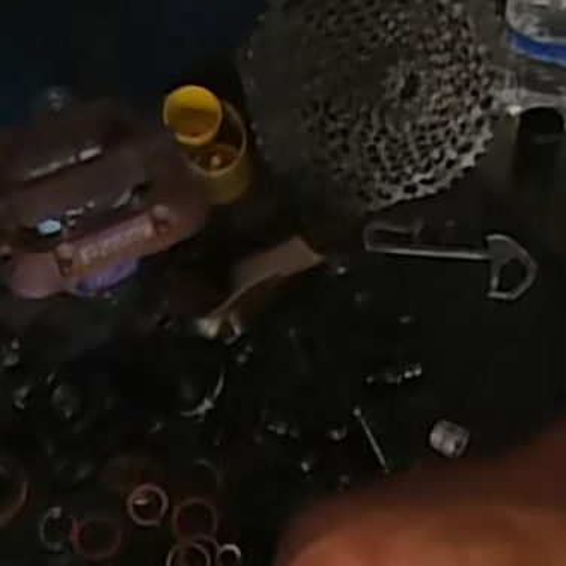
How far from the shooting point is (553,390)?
61.6cm

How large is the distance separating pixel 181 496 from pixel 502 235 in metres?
0.300

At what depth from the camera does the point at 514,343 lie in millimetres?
645

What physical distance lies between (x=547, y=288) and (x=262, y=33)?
26.8cm

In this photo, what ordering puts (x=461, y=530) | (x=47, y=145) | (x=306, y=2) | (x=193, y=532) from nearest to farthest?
(x=461, y=530) < (x=47, y=145) < (x=193, y=532) < (x=306, y=2)

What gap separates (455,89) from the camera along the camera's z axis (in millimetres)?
711

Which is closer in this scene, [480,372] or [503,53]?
[480,372]

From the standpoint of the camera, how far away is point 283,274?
0.654 meters

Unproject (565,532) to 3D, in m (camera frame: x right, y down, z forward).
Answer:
(0.075, 0.066, 0.257)

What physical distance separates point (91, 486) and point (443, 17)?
411mm

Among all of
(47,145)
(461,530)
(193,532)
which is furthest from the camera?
(193,532)

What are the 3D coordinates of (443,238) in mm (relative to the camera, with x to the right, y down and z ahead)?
(119, -33, 717)

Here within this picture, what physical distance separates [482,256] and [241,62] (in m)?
0.223

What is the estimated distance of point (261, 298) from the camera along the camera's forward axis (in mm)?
654

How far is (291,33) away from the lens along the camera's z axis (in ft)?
2.232

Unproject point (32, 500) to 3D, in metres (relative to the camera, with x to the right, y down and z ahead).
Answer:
(-0.158, 0.137, 0.601)

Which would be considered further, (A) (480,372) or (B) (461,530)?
(A) (480,372)

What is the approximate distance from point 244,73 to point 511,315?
0.828ft

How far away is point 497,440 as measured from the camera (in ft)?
1.976

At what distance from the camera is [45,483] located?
0.602 metres

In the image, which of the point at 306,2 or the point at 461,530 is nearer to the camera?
the point at 461,530

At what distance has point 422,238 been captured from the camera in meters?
0.719

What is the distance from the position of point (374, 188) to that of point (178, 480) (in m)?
0.266
